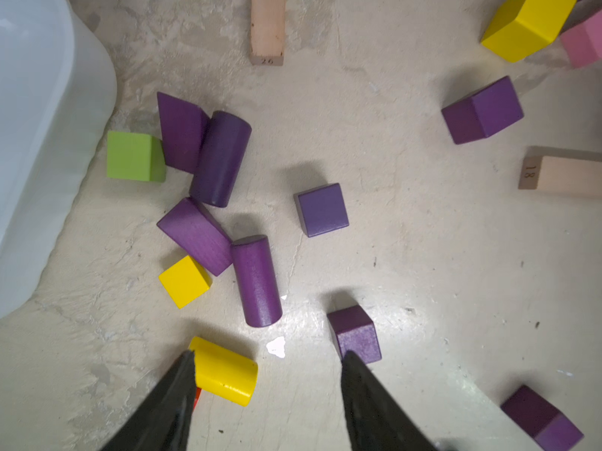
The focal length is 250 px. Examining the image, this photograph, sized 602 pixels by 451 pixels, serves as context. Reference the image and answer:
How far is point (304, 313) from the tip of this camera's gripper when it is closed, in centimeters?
12.6

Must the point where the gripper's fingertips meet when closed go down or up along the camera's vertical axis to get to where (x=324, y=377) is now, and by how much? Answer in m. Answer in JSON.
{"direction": "down", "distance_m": 0.076}

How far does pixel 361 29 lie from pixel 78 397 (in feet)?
1.213

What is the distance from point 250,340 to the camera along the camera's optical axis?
216mm

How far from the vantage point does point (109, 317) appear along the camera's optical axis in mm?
196

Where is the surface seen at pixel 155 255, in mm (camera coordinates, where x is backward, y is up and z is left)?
(-196, -23, 121)

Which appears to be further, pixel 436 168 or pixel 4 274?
pixel 436 168

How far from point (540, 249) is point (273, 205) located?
0.227m

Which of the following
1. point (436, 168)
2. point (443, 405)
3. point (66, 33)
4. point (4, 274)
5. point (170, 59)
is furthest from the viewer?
point (443, 405)

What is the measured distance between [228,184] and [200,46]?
0.105 metres

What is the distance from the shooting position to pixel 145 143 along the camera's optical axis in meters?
0.159

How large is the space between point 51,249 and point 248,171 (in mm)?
163

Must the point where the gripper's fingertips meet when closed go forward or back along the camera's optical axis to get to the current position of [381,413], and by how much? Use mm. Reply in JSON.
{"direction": "back", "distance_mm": 27}

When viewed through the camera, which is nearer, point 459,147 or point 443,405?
point 459,147

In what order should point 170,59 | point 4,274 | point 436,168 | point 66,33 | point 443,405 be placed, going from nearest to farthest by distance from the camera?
1. point 66,33
2. point 4,274
3. point 170,59
4. point 436,168
5. point 443,405

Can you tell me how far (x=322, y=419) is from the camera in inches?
9.17

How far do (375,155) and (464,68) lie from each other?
92mm

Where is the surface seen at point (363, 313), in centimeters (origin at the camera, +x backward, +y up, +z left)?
(-21.1, -6.5, -4.7)

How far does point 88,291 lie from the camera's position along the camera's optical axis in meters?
0.191

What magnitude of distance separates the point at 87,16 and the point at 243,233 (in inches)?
7.64

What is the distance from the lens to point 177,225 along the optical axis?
0.570 ft

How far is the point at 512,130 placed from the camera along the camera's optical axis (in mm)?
224

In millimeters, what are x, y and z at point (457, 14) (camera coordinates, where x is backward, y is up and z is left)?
(-206, 152, -118)

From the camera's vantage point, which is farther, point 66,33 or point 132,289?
point 132,289

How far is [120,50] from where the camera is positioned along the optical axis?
173 millimetres

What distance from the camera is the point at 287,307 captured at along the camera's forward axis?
21.6 cm

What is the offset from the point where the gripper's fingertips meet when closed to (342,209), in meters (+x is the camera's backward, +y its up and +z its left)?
(-0.086, 0.059, -0.039)
